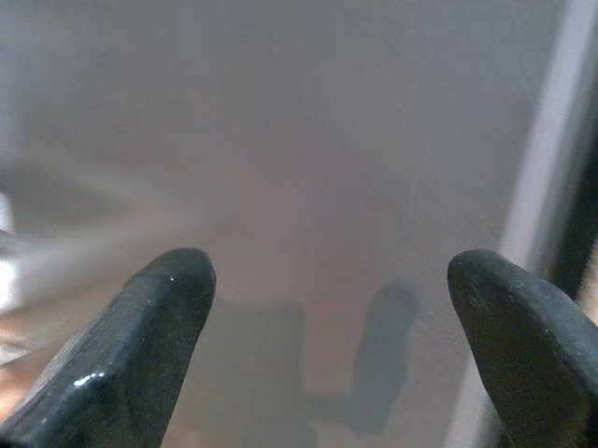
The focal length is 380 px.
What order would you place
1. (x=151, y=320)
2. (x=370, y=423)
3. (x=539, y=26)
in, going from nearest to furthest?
(x=151, y=320), (x=539, y=26), (x=370, y=423)

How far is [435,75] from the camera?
126mm

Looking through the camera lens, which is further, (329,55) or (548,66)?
(329,55)

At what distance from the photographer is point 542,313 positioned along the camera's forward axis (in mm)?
67

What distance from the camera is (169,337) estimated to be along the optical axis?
0.234 ft

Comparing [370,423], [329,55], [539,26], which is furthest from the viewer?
[370,423]

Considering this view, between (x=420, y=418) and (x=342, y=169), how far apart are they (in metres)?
0.116

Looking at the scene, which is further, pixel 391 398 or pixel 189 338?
pixel 391 398

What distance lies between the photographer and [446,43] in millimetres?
121

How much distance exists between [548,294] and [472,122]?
0.072 meters

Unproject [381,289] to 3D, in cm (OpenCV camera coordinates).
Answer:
(3.4, 2.7, 16.1)

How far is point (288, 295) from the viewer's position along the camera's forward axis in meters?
0.189

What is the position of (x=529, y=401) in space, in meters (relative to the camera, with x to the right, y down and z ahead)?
(0.041, 0.032, 0.068)

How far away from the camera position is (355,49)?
0.452ft

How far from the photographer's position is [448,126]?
0.421 ft

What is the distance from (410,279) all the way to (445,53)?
0.083 m

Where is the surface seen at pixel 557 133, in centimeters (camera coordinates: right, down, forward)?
(7.8, -2.9, 11.5)

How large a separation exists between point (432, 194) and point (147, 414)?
0.370 feet

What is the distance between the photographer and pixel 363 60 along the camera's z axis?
0.137 m

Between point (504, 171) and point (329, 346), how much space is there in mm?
112

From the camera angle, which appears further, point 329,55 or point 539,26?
point 329,55

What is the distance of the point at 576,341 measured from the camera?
60mm

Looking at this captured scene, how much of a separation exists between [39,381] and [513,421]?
0.272 ft
